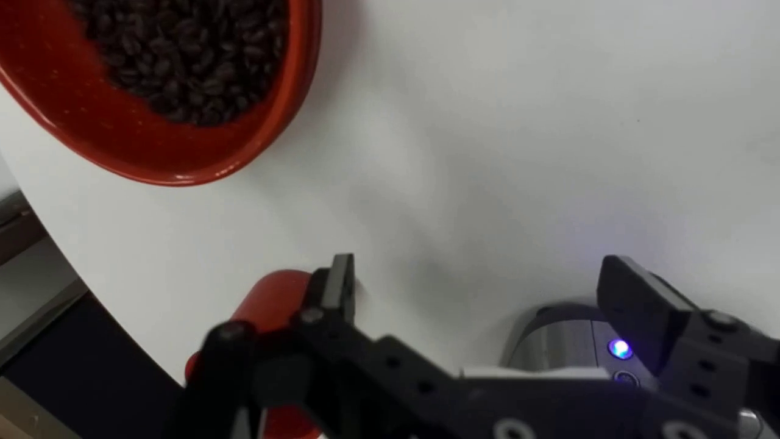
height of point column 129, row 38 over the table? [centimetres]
Around 3 cm.
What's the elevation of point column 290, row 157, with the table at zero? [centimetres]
Around 0 cm.
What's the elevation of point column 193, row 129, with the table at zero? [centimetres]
Around 3 cm.
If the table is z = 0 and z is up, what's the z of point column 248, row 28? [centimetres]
Around 3 cm.
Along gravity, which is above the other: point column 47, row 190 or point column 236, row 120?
Point column 236, row 120.
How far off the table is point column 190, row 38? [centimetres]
Around 3 cm.
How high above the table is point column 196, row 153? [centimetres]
Around 5 cm.
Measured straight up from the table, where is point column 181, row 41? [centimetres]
Around 3 cm.
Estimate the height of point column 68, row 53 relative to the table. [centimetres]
Around 3 cm.
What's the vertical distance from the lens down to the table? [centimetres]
Around 22 cm.
